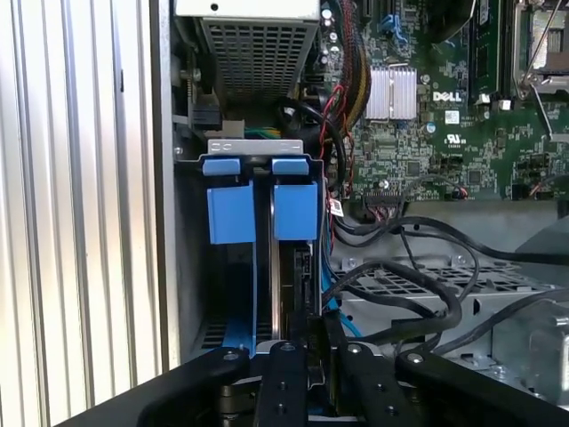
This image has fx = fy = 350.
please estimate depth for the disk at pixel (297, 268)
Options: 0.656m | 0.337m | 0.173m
0.173m

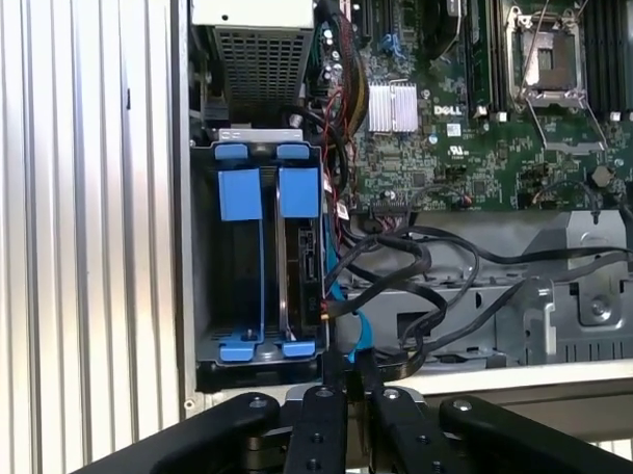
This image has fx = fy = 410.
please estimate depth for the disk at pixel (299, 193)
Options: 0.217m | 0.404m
0.217m

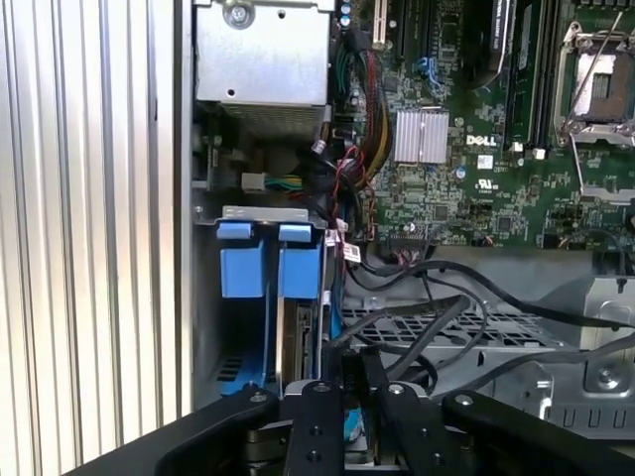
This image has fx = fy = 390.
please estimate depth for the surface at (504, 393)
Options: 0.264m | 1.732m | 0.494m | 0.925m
0.264m

